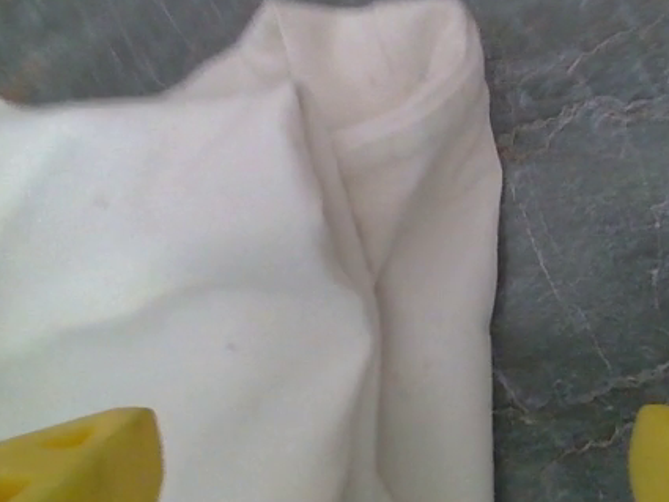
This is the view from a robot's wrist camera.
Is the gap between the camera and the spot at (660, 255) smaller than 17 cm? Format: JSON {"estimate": true}
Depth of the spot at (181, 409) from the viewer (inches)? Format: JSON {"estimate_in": 6.5}
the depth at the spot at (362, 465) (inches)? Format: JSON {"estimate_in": 6.2}
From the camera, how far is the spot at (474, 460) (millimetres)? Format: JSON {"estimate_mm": 148}
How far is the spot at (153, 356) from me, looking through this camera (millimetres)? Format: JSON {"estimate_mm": 162}
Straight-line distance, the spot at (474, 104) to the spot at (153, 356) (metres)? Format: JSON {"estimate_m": 0.101}
